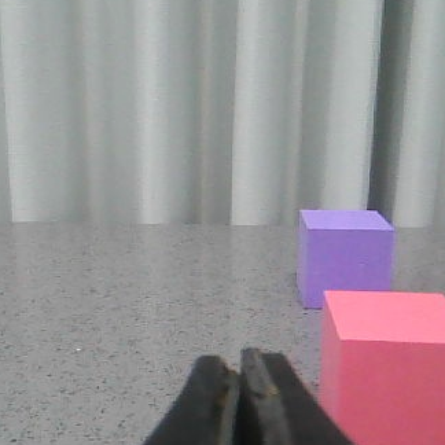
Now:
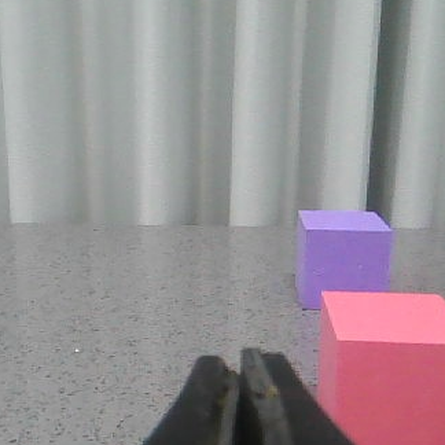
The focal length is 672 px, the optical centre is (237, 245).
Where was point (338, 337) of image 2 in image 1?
[340, 336]
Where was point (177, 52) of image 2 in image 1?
[179, 51]
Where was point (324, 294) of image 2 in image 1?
[326, 293]
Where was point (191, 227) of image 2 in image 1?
[192, 226]
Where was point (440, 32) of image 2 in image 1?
[441, 31]
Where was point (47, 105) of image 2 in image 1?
[48, 104]
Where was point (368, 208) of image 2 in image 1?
[370, 207]
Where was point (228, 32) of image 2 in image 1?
[229, 31]
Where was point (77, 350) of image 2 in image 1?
[78, 350]
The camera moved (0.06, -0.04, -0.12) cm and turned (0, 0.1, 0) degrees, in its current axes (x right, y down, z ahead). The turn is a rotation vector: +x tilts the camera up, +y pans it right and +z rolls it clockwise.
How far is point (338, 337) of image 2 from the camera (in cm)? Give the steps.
Match in image 1: (340, 336)
Lens distortion: small
With the camera's turn undone = (340, 336) rotated by (0, -0.1, 0) degrees = (339, 336)
Shift in x = 339 − 338 = 1 px, too small to triangulate
Depth by eye ≈ 28.6 cm
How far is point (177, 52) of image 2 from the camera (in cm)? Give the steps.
Match in image 1: (179, 51)
Lens distortion: small
With the camera's turn undone = (179, 51) rotated by (0, -0.1, 0) degrees = (178, 51)
Shift in x = 178 − 177 = 1 px, too small to triangulate
Depth by eye ≈ 67.7 cm
